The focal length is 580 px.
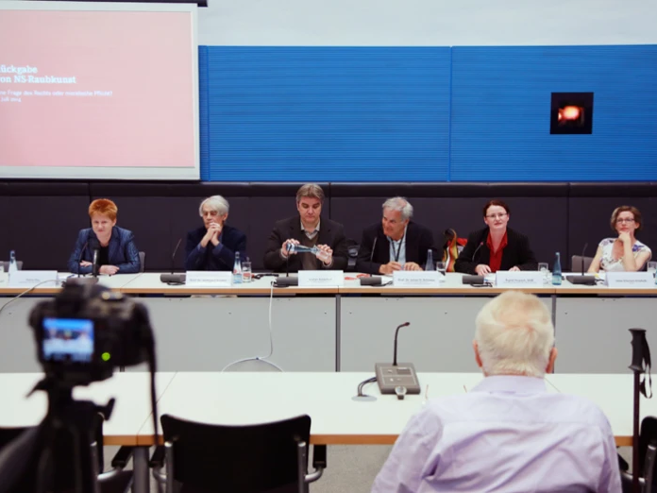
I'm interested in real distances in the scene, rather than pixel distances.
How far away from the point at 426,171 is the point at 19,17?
4.08m

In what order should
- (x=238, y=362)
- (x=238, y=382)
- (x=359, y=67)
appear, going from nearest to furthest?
1. (x=238, y=382)
2. (x=238, y=362)
3. (x=359, y=67)

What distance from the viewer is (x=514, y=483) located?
1.18 meters

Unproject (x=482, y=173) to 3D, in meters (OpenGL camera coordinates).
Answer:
(1.53, 0.72, -5.80)

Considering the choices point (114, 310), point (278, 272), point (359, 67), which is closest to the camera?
point (114, 310)

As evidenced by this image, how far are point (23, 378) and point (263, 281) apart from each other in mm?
1796

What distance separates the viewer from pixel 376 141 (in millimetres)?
5750

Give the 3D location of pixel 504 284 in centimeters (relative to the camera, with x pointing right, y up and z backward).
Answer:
(108, -24, -361)

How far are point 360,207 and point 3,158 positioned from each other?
344 centimetres

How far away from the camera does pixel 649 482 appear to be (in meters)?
1.54

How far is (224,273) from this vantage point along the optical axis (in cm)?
358

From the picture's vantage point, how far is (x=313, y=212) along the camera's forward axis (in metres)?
4.12

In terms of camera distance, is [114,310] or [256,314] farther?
[256,314]

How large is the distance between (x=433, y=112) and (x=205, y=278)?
3.17 meters

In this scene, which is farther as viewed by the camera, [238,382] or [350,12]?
[350,12]

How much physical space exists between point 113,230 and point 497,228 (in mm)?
2748

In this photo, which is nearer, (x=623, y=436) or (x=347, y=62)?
(x=623, y=436)

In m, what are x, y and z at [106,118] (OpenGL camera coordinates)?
(-2.09, 1.20, -5.44)

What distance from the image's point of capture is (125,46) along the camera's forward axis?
17.6 ft

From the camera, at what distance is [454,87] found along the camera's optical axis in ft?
18.7

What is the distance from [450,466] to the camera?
1212 mm

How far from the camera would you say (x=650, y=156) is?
5.85 m

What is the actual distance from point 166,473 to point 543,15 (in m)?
5.93
